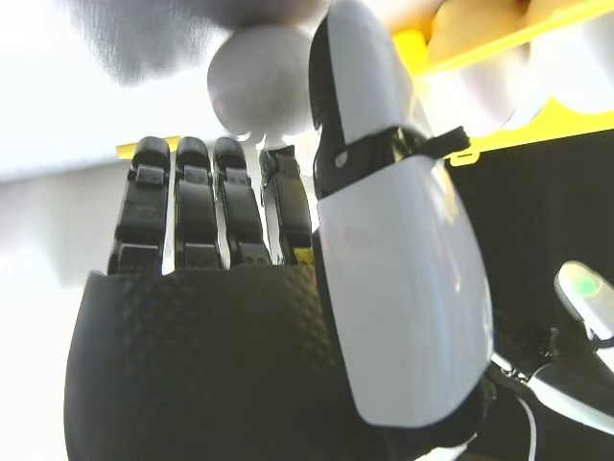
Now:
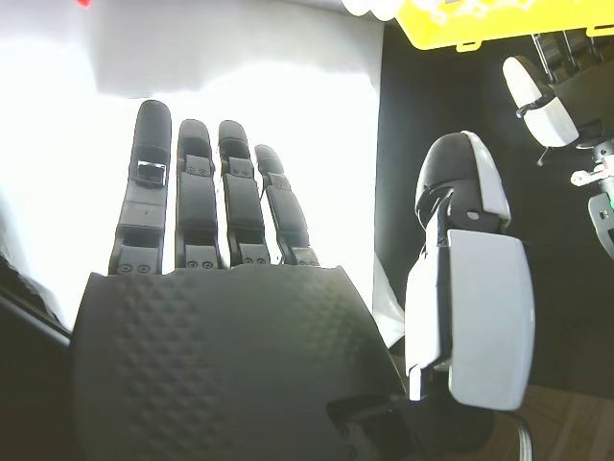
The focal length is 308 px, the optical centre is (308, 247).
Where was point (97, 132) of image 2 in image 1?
[66, 325]
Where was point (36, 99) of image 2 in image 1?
[0, 310]
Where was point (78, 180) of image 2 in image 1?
[52, 378]
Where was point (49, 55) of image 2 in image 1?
[7, 265]
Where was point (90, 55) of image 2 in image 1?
[49, 252]
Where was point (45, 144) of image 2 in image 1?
[14, 352]
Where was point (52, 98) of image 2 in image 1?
[15, 305]
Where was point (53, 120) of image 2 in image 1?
[19, 326]
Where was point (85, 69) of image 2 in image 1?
[46, 268]
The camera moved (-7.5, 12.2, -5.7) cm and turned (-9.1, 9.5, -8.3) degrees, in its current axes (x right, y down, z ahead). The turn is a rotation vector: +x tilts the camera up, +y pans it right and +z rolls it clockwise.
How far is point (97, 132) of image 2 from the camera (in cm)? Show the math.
Same point in image 1: (66, 325)
Lens distortion: too large to triangulate
Depth ≈ 32.4 cm
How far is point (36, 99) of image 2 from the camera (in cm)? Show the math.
Same point in image 1: (0, 310)
Lens distortion: too large to triangulate
Depth ≈ 28.6 cm
